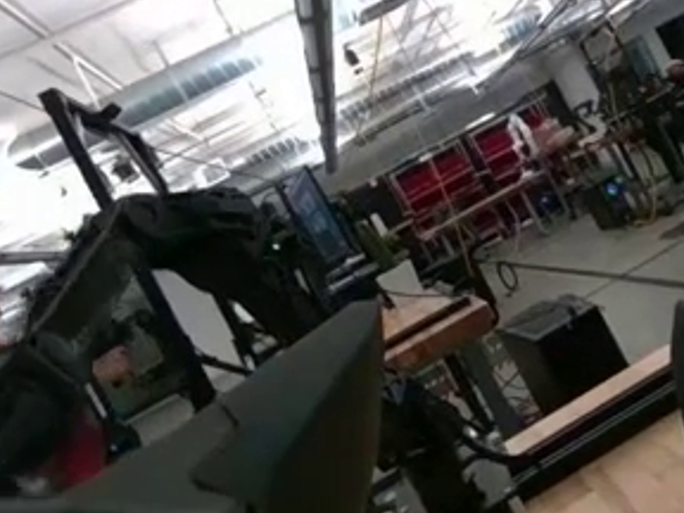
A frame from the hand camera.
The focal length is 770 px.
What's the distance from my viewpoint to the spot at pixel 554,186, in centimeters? 549.1 cm.
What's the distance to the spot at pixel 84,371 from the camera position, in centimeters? 50.2 cm.
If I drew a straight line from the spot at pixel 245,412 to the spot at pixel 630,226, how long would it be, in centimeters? 558.3 cm.
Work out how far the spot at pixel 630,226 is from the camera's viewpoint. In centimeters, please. 525.3 cm.
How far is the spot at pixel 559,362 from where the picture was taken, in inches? 100.1 in.
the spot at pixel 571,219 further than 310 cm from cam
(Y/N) Y.
